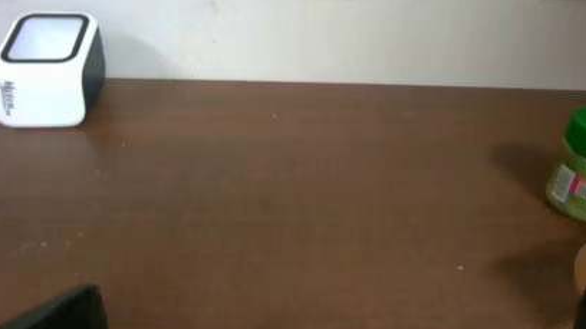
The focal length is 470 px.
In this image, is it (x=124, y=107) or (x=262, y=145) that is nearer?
(x=262, y=145)

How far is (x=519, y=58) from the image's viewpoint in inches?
23.51

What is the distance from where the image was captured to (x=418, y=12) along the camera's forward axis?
1.863 feet

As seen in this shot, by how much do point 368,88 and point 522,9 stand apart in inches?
8.69

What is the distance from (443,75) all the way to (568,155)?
0.28 meters

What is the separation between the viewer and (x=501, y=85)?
0.62 metres

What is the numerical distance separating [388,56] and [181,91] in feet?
0.88

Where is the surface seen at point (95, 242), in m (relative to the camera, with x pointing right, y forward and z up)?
(-0.144, 0.360, -0.057)

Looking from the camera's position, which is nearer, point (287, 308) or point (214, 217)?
point (287, 308)

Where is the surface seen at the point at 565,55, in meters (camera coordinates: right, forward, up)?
(0.370, 0.593, 0.148)

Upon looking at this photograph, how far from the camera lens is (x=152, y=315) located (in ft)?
1.00

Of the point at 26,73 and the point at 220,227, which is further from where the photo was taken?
the point at 26,73

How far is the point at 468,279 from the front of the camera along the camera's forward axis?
32.5 centimetres

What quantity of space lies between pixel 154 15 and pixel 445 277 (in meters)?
0.46

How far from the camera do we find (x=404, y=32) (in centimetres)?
58.2

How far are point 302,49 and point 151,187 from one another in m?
0.28

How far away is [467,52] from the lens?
594mm

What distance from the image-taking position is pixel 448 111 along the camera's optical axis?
1.815ft

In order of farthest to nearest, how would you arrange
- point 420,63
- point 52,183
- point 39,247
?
point 420,63 > point 52,183 > point 39,247

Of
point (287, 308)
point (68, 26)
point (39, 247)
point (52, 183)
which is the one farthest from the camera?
point (68, 26)

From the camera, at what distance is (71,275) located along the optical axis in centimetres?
33.3

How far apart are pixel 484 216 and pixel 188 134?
30.2 cm

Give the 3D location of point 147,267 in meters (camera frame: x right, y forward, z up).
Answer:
(-0.100, 0.339, -0.071)
